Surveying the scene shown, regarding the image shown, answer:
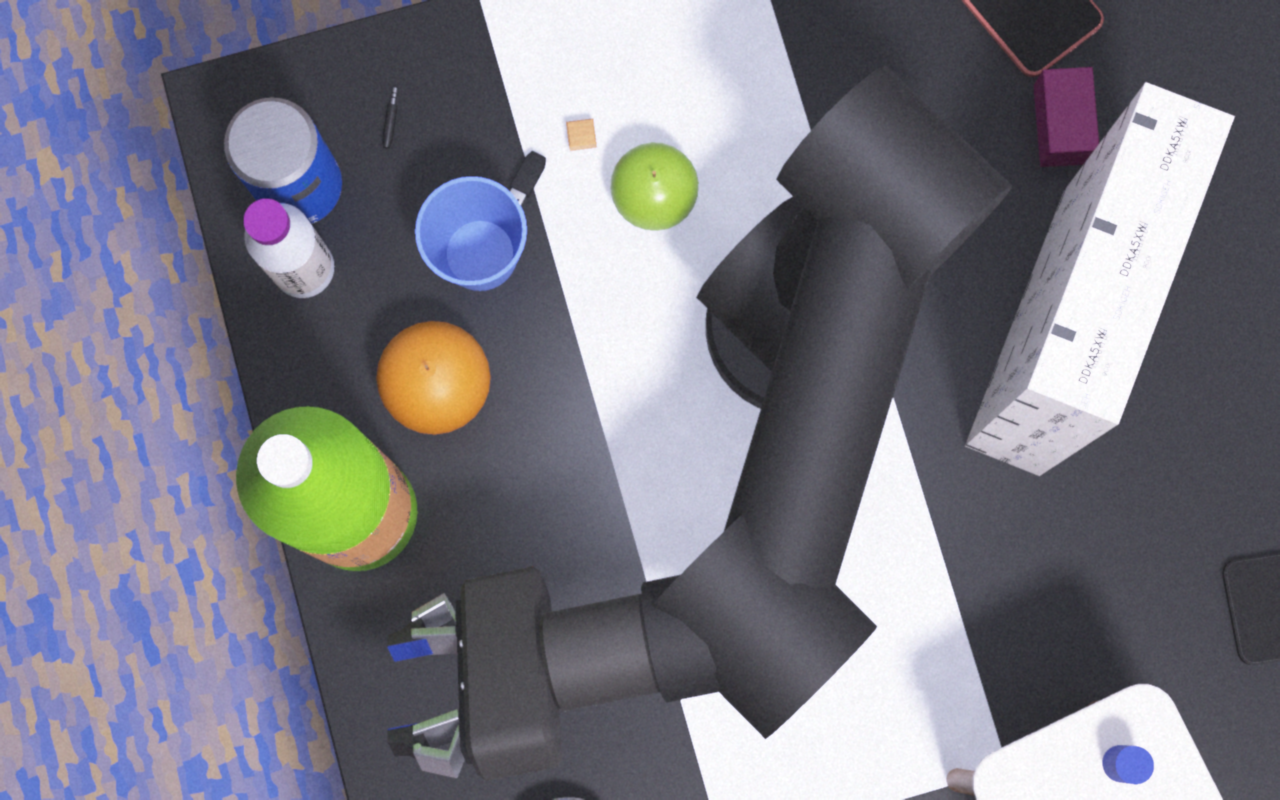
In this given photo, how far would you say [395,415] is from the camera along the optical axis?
1.510 meters

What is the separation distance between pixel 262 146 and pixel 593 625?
0.424 meters

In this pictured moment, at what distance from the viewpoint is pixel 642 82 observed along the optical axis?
1.598 m

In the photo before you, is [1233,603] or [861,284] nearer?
[861,284]

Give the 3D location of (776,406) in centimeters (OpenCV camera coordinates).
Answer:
(8.6, 0.4, 131.9)

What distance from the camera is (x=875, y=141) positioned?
1.291 metres

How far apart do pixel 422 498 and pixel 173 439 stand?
28.86 inches

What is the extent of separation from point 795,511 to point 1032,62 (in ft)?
1.571

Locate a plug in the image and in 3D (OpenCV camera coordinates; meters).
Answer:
(528, 176), at (-0.084, -0.169, 1.577)

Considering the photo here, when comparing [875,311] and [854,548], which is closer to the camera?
[875,311]

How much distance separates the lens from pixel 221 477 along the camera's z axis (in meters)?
2.197

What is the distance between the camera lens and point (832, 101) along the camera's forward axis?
1.594 metres

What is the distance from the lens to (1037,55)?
1.589 meters

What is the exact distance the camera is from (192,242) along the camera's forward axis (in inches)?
88.06

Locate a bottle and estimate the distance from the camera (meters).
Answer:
(325,489), 1.280 meters

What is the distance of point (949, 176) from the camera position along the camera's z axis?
1289 millimetres

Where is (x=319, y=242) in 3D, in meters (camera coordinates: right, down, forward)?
(-0.233, -0.114, 1.513)

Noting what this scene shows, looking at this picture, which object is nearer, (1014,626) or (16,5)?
(1014,626)

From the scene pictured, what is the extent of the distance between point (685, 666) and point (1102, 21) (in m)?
0.628
